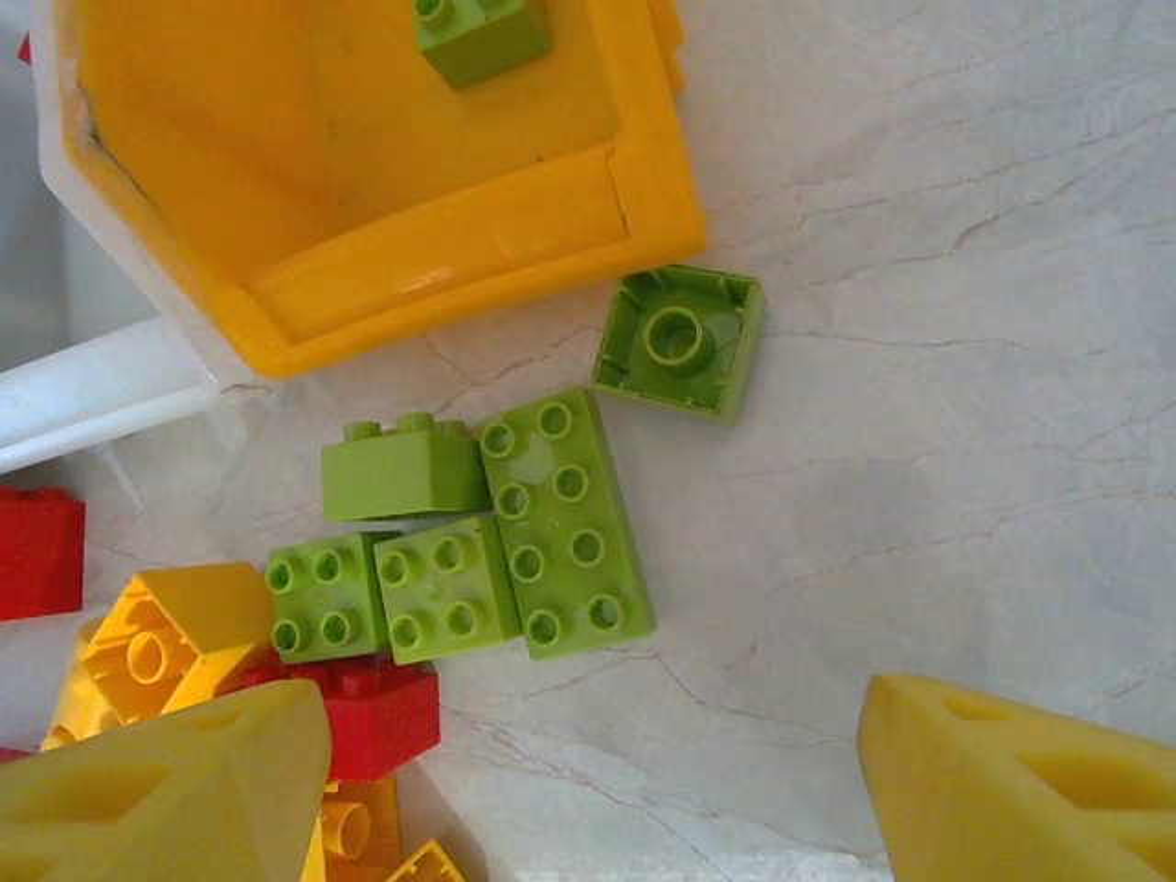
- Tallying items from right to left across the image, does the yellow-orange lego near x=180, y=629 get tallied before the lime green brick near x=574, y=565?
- no
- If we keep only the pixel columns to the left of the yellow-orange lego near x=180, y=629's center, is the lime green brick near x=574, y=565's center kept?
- no
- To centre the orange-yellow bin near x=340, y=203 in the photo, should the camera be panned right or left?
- left
